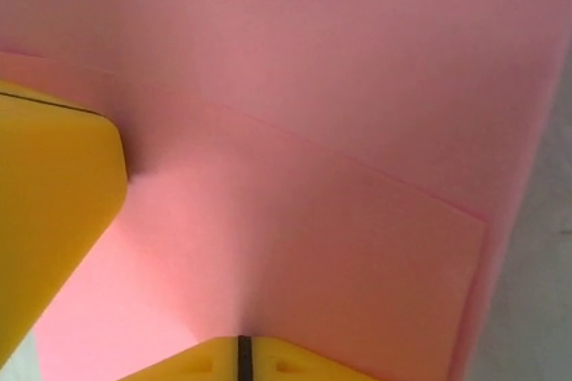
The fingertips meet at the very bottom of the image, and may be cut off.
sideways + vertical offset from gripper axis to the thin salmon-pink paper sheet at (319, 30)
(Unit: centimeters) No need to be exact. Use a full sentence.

The end effector points straight at the thin salmon-pink paper sheet after shifting 1 cm right and 6 cm up.

